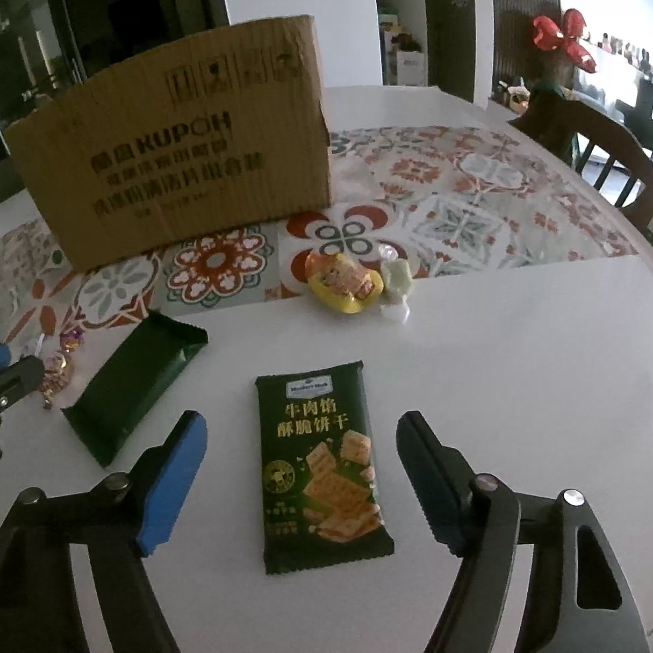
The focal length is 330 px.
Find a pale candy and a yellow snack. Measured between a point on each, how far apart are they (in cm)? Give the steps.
Pale candy: pixel (396, 282), depth ≈ 17.8 cm
Yellow snack: pixel (343, 282), depth ≈ 17.4 cm
Offset across the image ≈ 3.1 cm
Depth offset = 17.8 - 17.4 = 0.4 cm
Distance = √(offset across the image² + depth offset²) = √(3.1² + 0.4²) = 3.1 cm
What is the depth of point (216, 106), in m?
0.168
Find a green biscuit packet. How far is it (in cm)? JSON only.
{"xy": [321, 471], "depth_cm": 12.1}
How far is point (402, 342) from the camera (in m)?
0.165
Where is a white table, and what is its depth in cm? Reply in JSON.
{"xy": [539, 374], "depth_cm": 14.1}
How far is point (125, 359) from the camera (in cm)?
16.9
